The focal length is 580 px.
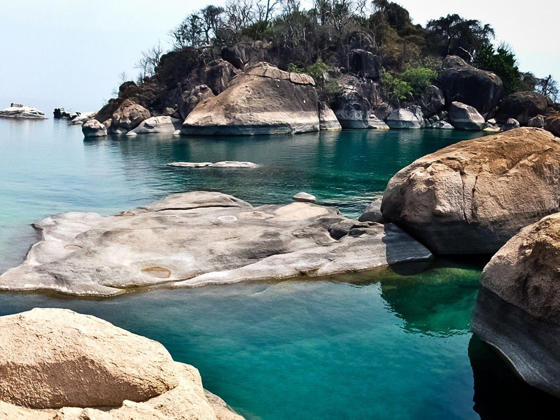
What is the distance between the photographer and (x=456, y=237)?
16129 mm

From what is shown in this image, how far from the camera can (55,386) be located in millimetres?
5773

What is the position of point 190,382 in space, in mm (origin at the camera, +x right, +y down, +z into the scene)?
(-1032, 1989, 6663)

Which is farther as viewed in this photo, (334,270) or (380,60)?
(380,60)

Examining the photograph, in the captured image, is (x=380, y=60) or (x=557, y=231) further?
(x=380, y=60)

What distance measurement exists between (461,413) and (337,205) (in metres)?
15.1

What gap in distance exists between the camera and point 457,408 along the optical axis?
955 centimetres

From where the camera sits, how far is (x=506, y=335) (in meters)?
10.5

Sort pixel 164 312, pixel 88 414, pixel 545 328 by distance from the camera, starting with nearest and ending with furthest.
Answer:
1. pixel 88 414
2. pixel 545 328
3. pixel 164 312

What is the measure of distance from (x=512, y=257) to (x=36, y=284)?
10.7m

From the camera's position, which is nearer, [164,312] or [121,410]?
[121,410]

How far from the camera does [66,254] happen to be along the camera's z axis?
52.6ft

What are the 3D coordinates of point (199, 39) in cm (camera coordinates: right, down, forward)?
(-1077, -2290, 7763)

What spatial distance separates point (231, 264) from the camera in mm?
15523

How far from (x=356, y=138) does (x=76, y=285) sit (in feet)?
146

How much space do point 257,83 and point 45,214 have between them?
41.0 metres

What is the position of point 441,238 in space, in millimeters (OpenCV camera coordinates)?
(4445, 789, 16270)

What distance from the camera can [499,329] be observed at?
1064 centimetres

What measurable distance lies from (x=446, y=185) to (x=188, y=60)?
2490 inches

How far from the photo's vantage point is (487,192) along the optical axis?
615 inches

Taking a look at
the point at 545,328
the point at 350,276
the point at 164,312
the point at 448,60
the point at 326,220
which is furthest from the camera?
the point at 448,60

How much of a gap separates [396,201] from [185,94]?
54.2 metres

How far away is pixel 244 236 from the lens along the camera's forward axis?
1735 cm
